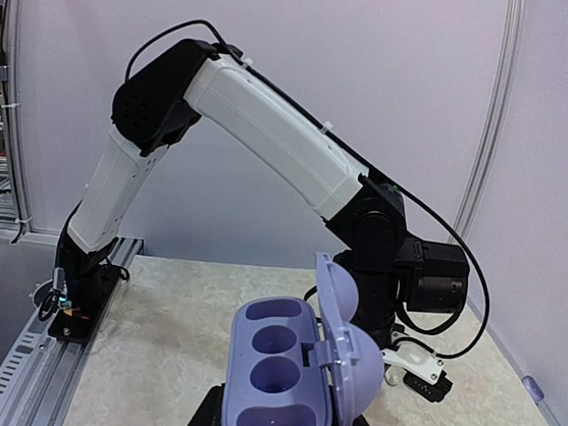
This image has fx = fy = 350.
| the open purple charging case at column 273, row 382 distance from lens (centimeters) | 9 |
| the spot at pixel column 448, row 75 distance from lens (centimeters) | 62 |
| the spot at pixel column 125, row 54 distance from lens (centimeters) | 55 |
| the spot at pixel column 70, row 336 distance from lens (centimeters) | 42 |
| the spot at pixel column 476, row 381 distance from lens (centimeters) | 47 |
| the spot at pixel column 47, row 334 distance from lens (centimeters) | 42 |
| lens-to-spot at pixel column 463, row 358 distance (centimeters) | 52 |
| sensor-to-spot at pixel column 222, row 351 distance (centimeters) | 48 |
